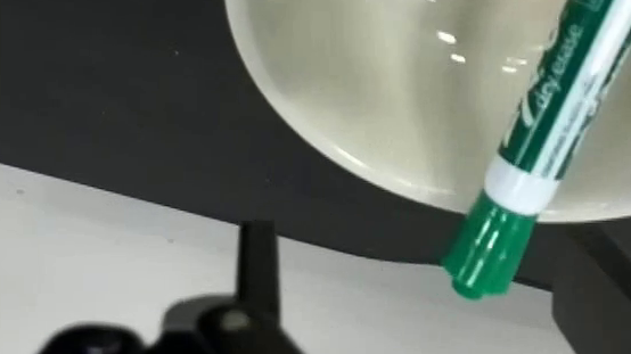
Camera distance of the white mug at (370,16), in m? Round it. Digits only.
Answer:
0.21
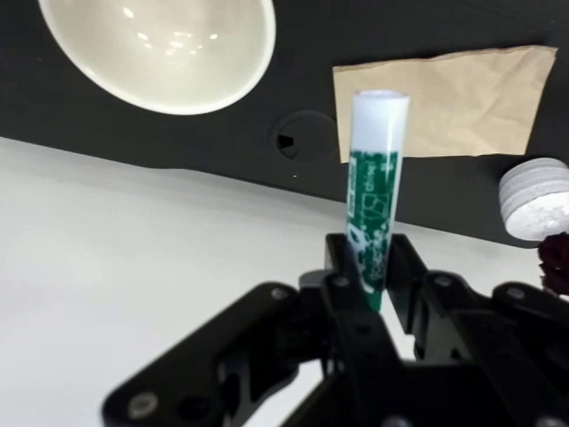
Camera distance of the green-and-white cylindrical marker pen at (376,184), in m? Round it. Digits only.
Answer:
0.14
